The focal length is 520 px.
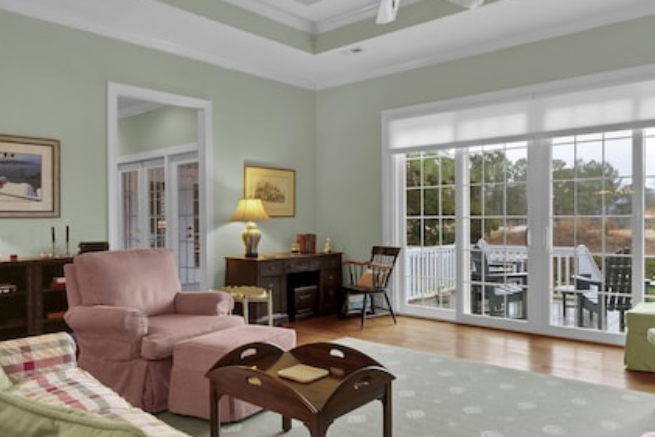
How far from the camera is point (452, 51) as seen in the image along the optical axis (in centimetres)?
558

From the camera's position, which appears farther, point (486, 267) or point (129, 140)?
point (129, 140)

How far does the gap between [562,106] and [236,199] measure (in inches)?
143

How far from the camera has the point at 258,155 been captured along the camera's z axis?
6.38m

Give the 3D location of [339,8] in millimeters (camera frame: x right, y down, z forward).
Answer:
(132, -2105, 5300)

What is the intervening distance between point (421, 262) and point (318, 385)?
3980 millimetres

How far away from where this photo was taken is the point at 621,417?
286cm

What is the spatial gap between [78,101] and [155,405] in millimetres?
3017

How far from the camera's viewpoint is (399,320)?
19.7 ft

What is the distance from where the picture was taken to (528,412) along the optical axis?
3.01 metres

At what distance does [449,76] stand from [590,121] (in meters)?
1.66

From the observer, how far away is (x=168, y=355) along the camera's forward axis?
10.8 ft

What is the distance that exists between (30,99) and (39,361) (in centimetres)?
293

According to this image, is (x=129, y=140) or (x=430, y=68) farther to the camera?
(x=129, y=140)

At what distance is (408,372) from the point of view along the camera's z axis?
392 centimetres

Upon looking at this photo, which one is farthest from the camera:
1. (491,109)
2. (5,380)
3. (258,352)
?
(491,109)

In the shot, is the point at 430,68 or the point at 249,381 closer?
the point at 249,381

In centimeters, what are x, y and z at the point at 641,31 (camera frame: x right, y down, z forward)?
(272, -162, 427)

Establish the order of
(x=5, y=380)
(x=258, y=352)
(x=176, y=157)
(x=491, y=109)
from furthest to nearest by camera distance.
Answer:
1. (x=176, y=157)
2. (x=491, y=109)
3. (x=258, y=352)
4. (x=5, y=380)

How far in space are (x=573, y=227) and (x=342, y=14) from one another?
10.4 ft

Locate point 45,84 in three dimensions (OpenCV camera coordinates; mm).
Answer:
(-2387, -1149, 4826)

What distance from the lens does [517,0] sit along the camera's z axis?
423 cm

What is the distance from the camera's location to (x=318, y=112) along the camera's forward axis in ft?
23.2
